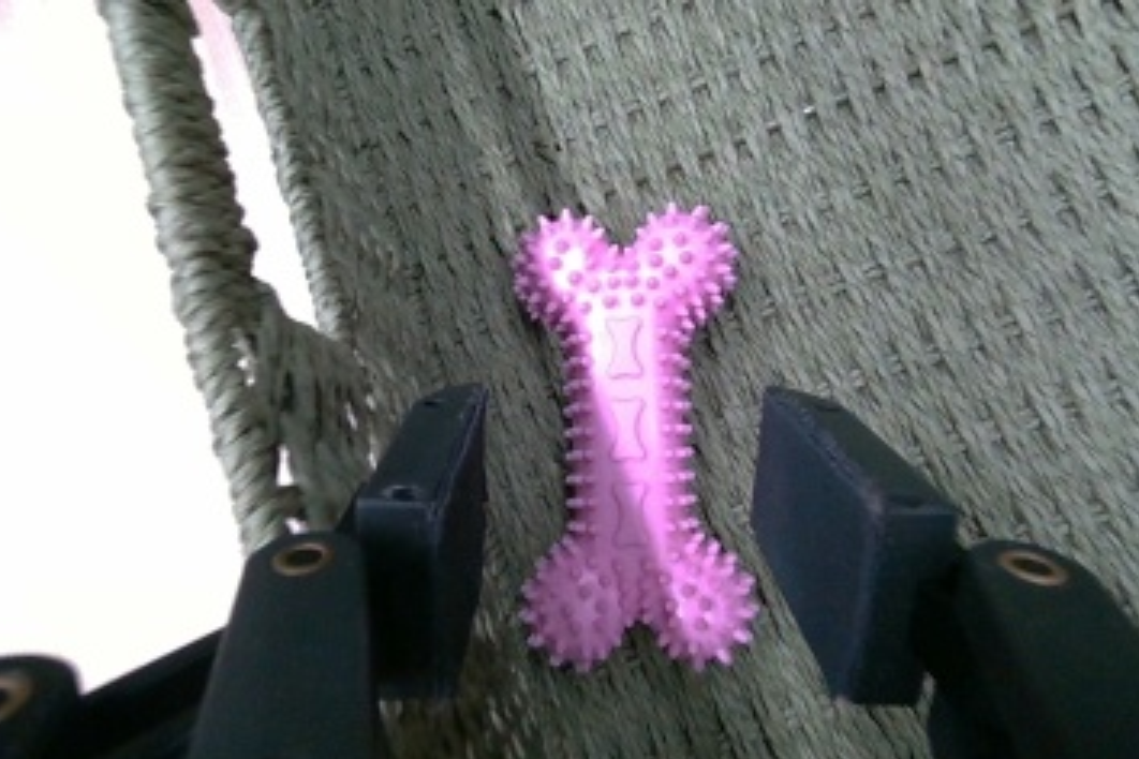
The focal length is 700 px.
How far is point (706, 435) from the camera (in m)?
0.20
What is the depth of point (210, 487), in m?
0.23
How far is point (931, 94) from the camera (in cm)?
19.7
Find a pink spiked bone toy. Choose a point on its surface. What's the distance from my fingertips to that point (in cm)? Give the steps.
Where the fingertips would meet: at (607, 426), depth ≈ 11.2 cm
Pink spiked bone toy: at (632, 570), depth ≈ 17.0 cm
Ahead = object depth - fingertip depth = 17.0 - 11.2 = 5.8 cm
Right of the fingertips ≈ 1.1 cm
Down from the fingertips ≈ 3.9 cm
Total distance = √(ahead² + right² + down²) = √(5.8² + 1.1² + 3.9²) = 7.1 cm
